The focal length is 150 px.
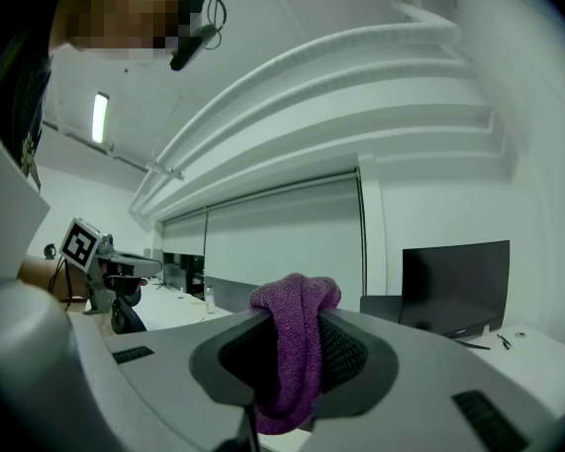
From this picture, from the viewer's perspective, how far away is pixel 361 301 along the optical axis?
0.597 metres

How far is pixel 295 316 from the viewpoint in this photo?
0.087 metres

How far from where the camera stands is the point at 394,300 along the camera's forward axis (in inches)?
20.43

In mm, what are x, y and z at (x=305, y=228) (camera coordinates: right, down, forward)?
(171, 22, 1112)

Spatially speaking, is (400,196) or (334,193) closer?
(400,196)

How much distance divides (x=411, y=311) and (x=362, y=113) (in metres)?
1.050

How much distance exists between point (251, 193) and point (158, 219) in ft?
7.520

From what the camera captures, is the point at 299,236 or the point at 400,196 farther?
the point at 299,236

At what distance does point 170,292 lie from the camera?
1330 millimetres

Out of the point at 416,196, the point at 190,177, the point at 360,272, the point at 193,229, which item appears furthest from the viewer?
the point at 193,229

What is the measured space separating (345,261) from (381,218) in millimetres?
388

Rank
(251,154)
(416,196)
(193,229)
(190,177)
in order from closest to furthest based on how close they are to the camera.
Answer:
1. (416,196)
2. (251,154)
3. (190,177)
4. (193,229)

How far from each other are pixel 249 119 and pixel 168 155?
33.68 inches

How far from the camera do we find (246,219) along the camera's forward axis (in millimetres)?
1441

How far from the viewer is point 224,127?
0.919 meters

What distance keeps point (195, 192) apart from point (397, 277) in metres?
2.101

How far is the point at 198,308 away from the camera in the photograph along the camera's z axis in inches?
40.67

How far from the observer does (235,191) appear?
1408mm

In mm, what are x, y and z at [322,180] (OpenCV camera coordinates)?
(295, -346, 1075)

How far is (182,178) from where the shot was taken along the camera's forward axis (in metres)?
1.478

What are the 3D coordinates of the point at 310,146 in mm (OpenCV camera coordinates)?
(194, -580, 1005)

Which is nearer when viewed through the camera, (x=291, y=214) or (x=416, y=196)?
(x=416, y=196)

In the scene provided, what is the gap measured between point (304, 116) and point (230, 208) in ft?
3.775
